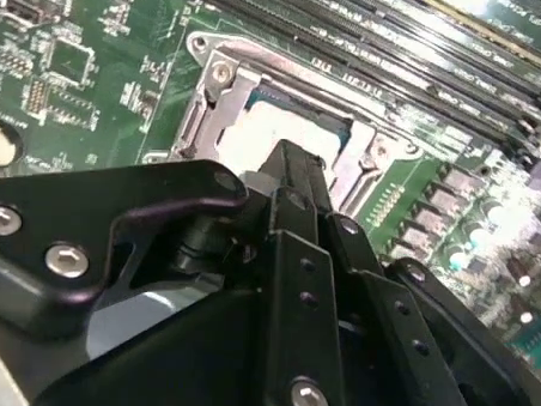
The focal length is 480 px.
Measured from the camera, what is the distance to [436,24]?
172mm

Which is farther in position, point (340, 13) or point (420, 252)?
point (420, 252)

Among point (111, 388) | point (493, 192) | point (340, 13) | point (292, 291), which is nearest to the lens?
point (111, 388)

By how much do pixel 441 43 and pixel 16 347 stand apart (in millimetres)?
167

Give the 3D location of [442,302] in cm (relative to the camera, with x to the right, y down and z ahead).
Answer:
(4.0, 2.3, 11.2)

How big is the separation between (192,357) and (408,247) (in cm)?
16.3

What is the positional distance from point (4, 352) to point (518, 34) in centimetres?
18.6

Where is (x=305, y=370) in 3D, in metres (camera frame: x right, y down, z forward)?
(0.005, 0.024, 0.068)

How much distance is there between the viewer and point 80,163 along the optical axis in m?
0.213

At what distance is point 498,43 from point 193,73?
0.380ft

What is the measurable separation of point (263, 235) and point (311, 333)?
3.4cm

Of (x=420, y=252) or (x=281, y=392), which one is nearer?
(x=281, y=392)

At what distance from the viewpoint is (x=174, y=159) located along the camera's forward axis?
0.202 meters

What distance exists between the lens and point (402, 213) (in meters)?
0.213

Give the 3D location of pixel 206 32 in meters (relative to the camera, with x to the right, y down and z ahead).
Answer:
(-0.025, -0.065, 0.180)

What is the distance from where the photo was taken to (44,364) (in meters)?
0.066

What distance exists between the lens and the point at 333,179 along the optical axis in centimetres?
20.1

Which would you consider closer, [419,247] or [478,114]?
[478,114]

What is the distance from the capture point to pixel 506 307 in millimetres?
235

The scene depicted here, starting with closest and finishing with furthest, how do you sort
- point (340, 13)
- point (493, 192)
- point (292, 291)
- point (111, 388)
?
point (111, 388) → point (292, 291) → point (340, 13) → point (493, 192)

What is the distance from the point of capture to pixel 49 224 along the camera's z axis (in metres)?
0.074

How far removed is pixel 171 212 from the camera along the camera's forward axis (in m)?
0.095

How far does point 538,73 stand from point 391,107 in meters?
0.054
